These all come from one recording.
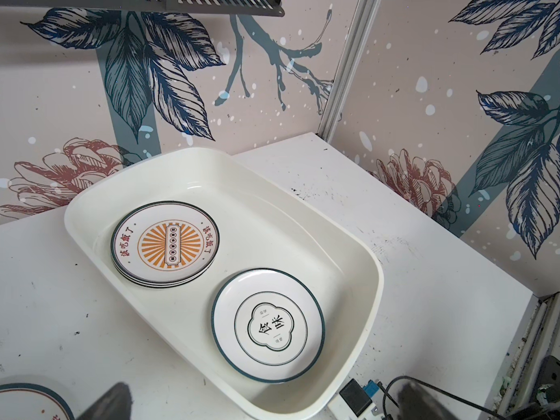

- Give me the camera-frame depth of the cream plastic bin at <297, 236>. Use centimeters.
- The z-distance from the camera to the cream plastic bin at <297, 236> is 54.9 centimetres.
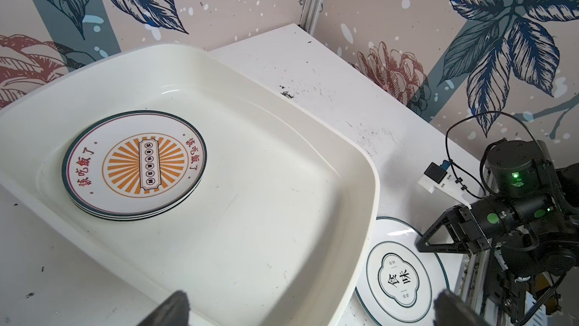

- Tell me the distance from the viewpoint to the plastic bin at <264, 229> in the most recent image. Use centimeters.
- Seen from the camera, the plastic bin at <264, 229> in the most recent image lies at a depth of 39.7 centimetres.
